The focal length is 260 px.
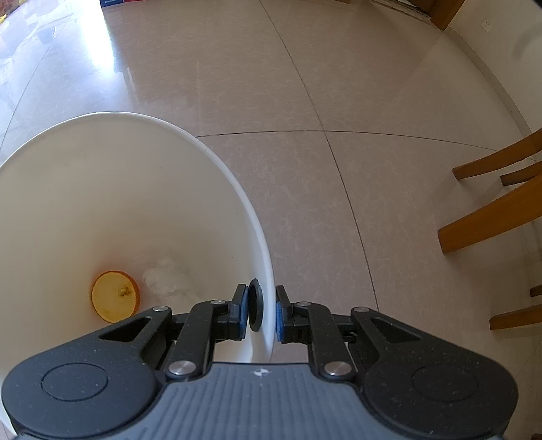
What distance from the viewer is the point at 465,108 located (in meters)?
0.825

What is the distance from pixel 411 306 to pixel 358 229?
0.652ft

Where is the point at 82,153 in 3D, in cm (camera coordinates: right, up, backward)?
(-13.8, 5.1, -15.2)

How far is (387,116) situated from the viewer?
2.094ft

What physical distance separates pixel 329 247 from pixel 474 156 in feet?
2.404

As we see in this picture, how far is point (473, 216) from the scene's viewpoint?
0.412 meters

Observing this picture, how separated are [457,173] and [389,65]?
0.472 m

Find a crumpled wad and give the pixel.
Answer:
(167, 280)

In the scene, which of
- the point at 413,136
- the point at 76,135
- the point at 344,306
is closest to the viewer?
the point at 76,135

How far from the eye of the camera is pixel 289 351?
1.238 ft

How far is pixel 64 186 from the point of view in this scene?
16.0 cm

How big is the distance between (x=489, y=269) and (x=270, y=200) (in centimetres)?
66.5

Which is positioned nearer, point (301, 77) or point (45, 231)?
point (45, 231)

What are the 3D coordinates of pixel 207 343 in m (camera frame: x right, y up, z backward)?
(-0.018, -0.036, -0.068)

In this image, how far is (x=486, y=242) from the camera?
1.897 ft

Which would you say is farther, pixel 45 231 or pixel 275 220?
pixel 275 220

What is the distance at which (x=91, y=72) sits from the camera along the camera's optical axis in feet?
1.641

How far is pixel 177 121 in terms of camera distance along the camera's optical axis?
49.3 centimetres
